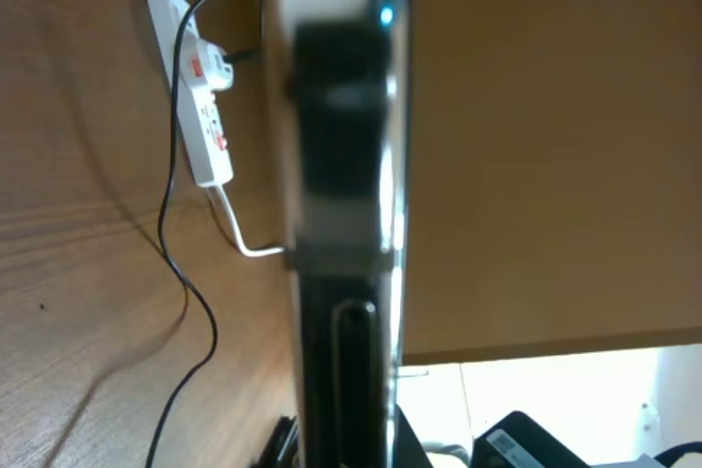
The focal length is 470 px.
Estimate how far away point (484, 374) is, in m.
2.511
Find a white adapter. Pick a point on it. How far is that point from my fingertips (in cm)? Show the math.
Where the fingertips would meet: at (361, 427), depth: about 9.5 cm
White adapter: at (202, 71), depth: about 49.4 cm
Forward = object depth - fingertip depth = 49.4 - 9.5 = 39.9 cm
Right of the fingertips: about -17.2 cm
Down from the fingertips: about -23.5 cm
Straight-line distance = sqrt(forward^2 + right^2 + down^2) = sqrt(39.9^2 + (-17.2)^2 + (-23.5)^2) = 49.4 cm
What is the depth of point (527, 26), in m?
0.785
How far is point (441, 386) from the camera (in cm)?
251.8
